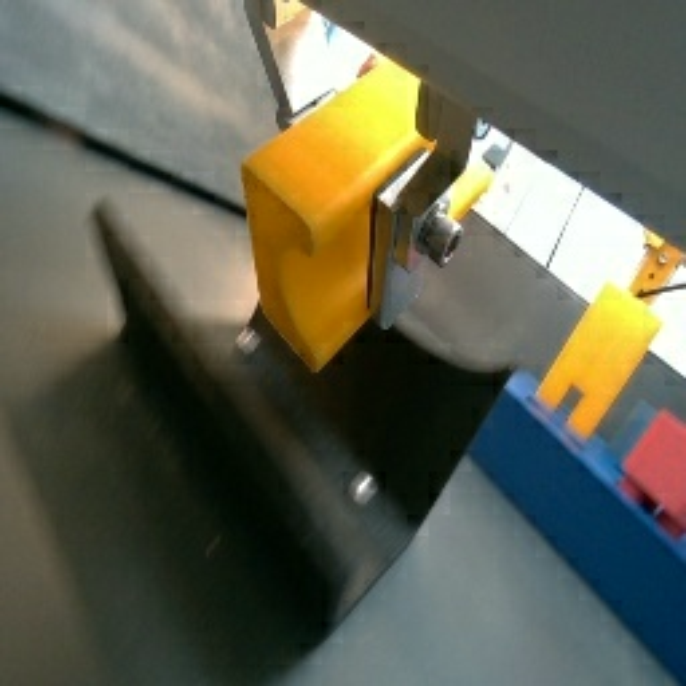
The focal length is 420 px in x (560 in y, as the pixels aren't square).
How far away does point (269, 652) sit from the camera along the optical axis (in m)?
0.110

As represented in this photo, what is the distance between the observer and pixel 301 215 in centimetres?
10.7

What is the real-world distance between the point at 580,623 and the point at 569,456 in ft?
0.278

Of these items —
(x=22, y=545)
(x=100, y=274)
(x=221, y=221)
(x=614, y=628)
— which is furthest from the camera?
(x=221, y=221)

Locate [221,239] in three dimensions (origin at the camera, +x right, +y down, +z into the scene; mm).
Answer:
(-90, -61, 330)

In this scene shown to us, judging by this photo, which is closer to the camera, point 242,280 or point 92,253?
point 92,253

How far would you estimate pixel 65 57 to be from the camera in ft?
0.909

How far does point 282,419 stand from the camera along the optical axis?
0.592 ft

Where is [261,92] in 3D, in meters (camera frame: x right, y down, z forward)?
(-0.084, -0.214, 0.473)

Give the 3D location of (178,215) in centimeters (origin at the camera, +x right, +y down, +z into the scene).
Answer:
(-11.6, -7.1, 30.8)

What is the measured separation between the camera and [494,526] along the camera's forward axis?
0.847 ft

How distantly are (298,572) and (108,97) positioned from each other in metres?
0.302

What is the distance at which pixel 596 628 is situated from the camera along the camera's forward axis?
0.244 metres

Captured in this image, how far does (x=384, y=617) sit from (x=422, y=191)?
0.108m

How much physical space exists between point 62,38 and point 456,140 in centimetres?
29.8

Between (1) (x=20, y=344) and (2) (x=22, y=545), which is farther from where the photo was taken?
(1) (x=20, y=344)

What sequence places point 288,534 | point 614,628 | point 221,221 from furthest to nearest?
point 221,221, point 614,628, point 288,534

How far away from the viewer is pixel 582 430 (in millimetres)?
379

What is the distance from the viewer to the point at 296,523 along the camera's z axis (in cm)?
10.8

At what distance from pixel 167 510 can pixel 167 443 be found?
0.075ft

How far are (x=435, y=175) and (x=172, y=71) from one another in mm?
334

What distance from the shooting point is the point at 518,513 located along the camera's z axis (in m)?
0.301
